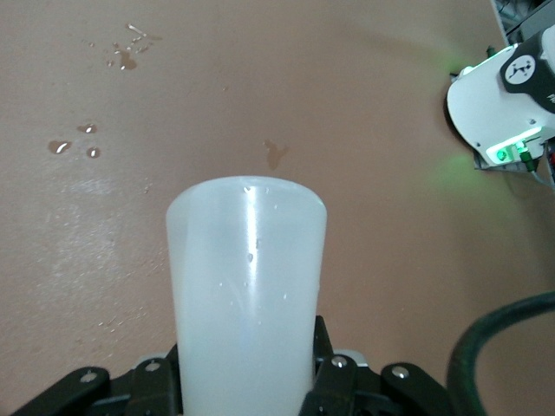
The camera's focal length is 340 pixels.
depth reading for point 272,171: 40 cm
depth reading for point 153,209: 34 cm
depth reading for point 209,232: 12 cm
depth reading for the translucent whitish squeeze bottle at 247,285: 12 cm
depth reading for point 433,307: 44 cm
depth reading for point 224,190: 12 cm
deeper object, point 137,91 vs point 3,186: point 137,91
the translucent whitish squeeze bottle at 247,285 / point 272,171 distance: 30 cm
